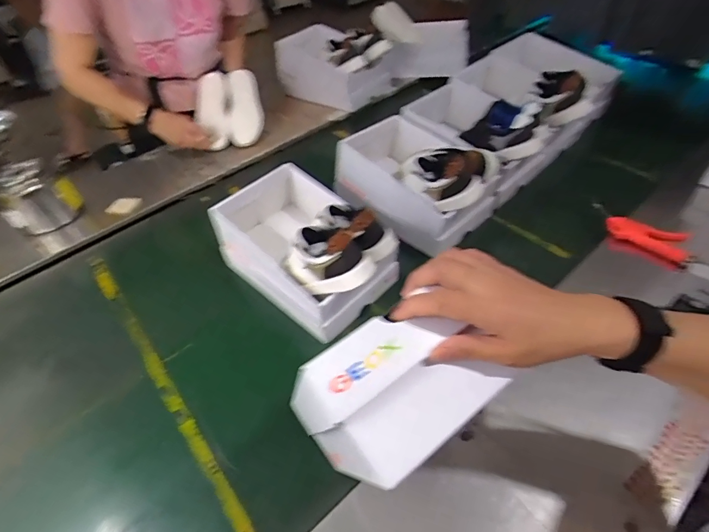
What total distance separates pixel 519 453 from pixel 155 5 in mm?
1133

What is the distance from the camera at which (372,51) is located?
1.239 m

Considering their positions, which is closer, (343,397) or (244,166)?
(343,397)

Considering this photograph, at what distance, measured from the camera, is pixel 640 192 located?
928mm

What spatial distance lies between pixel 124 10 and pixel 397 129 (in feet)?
2.185

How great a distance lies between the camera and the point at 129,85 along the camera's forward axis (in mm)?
1105

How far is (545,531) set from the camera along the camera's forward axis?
0.464m

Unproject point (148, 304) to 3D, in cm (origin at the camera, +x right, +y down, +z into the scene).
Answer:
(-55.9, 10.6, 112.2)

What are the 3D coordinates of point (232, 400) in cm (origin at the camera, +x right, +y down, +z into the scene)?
(-20.4, 22.4, 69.1)

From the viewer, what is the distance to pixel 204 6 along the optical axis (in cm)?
107.2

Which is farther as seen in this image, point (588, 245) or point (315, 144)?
point (315, 144)

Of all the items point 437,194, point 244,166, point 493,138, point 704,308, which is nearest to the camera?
point 704,308

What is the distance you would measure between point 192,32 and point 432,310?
110.1 cm

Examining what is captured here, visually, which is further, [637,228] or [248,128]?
[248,128]

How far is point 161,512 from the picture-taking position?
558 mm

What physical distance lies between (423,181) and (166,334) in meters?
0.824

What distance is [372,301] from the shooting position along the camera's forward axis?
73.2 cm

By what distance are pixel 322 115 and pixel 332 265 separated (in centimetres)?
79.0

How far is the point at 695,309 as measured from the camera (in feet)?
1.955

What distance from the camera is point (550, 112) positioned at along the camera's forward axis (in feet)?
3.012

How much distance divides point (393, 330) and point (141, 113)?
1.053m

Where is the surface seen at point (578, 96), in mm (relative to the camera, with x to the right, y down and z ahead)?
(496, -375, 915)

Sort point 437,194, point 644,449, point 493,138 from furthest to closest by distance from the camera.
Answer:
point 493,138 → point 437,194 → point 644,449
